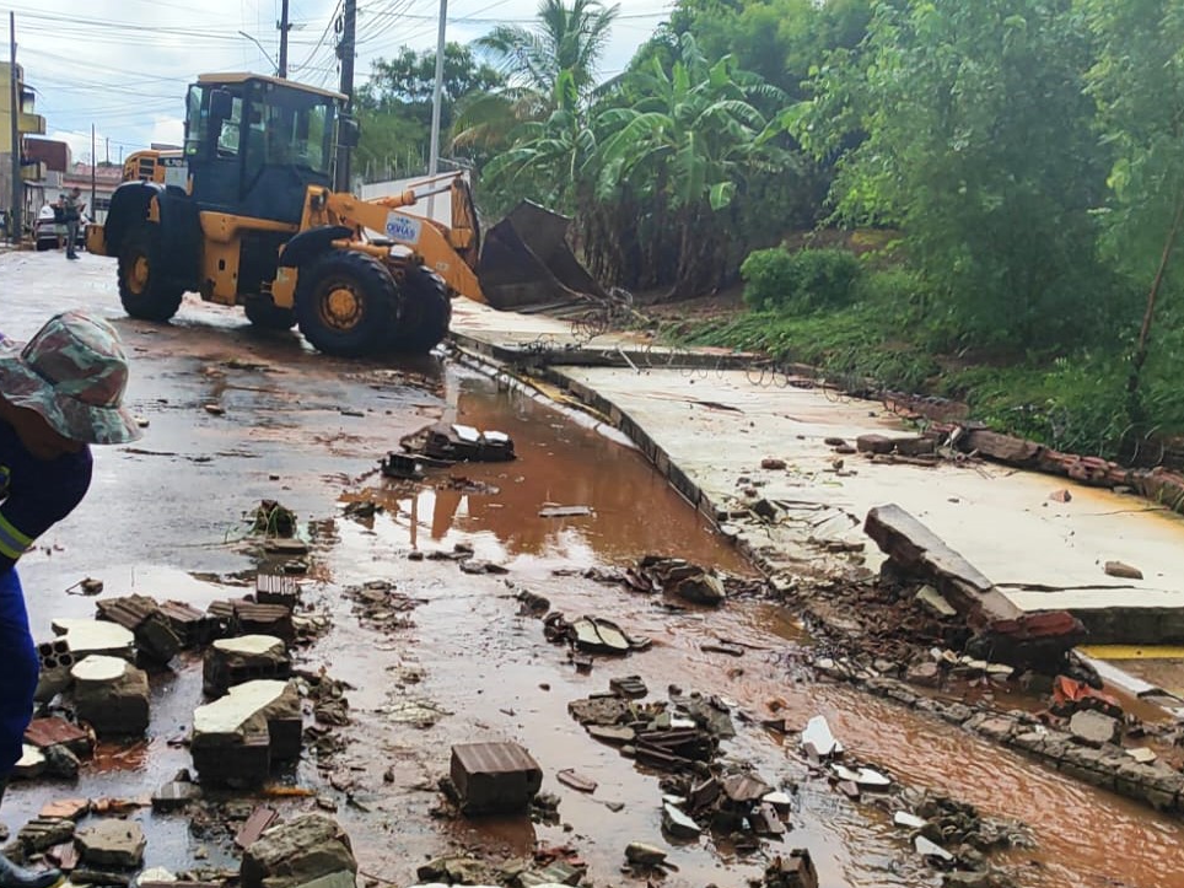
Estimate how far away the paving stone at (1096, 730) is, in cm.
453.1
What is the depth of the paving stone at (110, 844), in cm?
314.1
